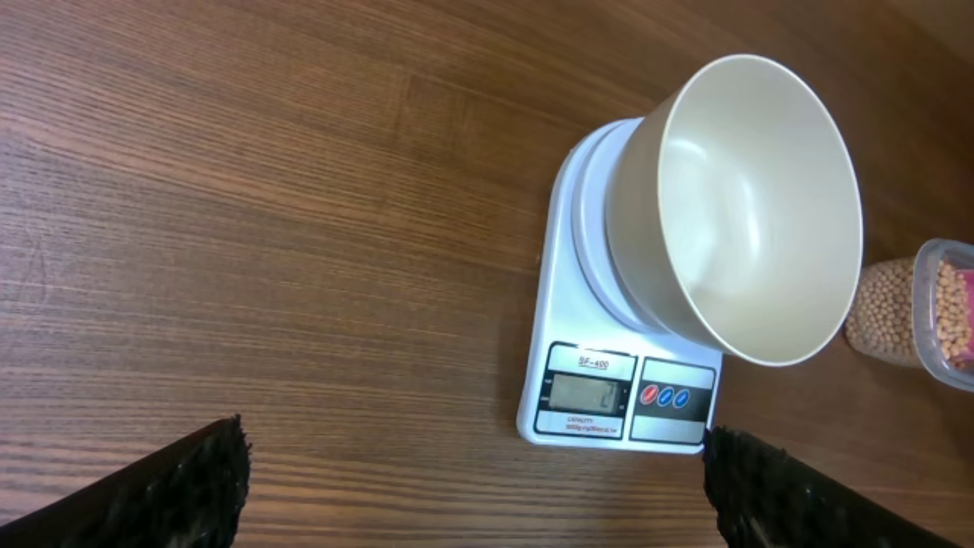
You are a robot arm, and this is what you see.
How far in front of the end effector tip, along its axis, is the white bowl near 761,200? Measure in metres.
I'd say 0.247 metres.
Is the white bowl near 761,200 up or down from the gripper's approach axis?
Go down.
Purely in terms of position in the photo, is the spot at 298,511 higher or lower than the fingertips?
The spot at 298,511 is lower in the photo.
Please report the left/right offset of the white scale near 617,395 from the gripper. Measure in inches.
3.2 inches to the right, approximately.
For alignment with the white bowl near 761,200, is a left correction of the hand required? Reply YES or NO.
NO.
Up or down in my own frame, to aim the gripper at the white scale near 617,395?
The gripper should go down.
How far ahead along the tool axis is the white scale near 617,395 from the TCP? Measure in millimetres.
Approx. 176 millimetres.
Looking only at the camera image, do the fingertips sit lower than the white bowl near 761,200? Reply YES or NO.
YES.
